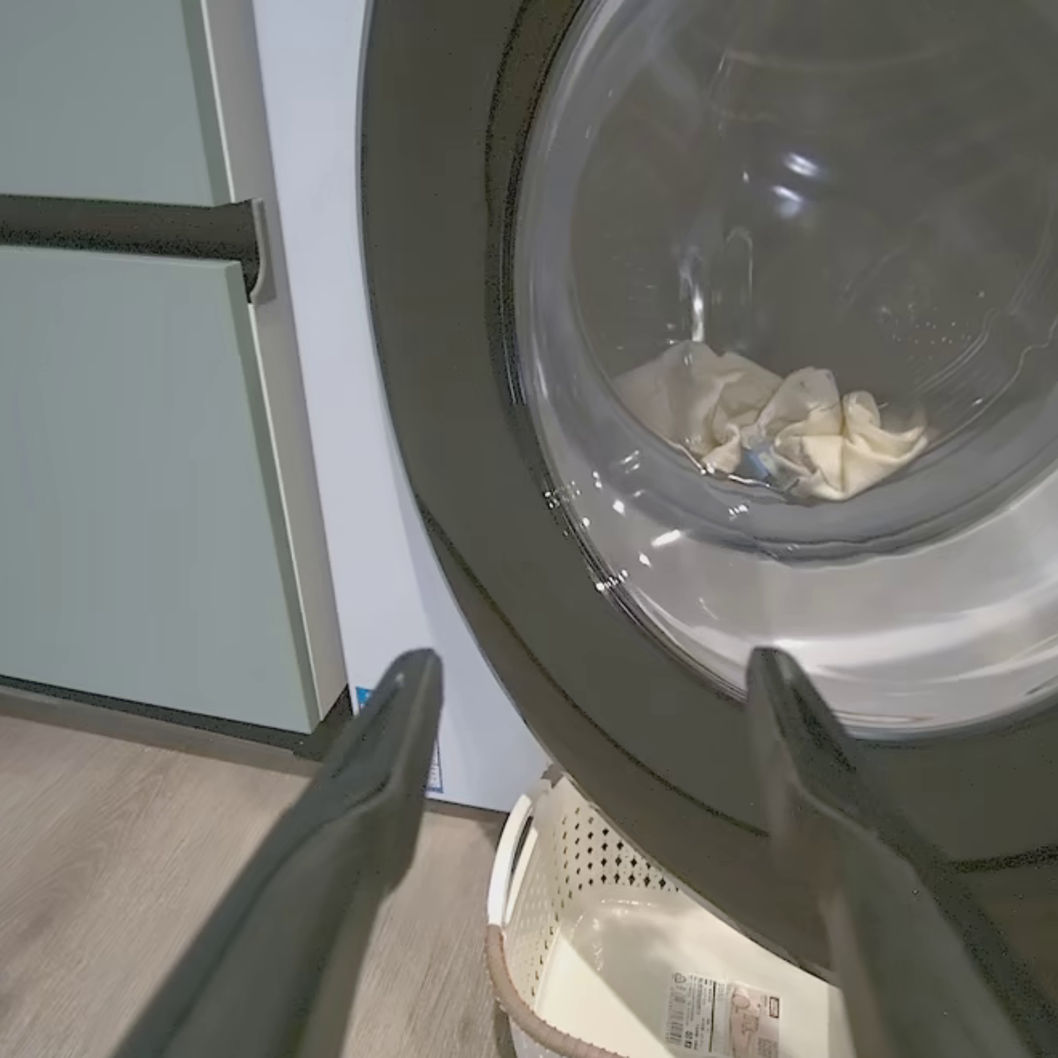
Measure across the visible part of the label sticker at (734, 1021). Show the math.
Real size ~ 7.8 cm
Endpoints: (667, 1008), (777, 1030)
Size in pixels = sqrt((777 - 667)**2 + (1030 - 1008)**2) = 112 px
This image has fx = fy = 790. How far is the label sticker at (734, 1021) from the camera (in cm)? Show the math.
Distance = focal length * real size / size in pixels = 790 * 7.8 / 112 = 55.0 cm
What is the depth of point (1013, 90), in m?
0.34
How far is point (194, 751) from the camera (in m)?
0.78
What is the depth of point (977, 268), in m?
0.39
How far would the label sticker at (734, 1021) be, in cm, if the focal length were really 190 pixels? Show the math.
Distance = focal length * real size / size in pixels = 190 * 7.8 / 112 = 13.2 cm
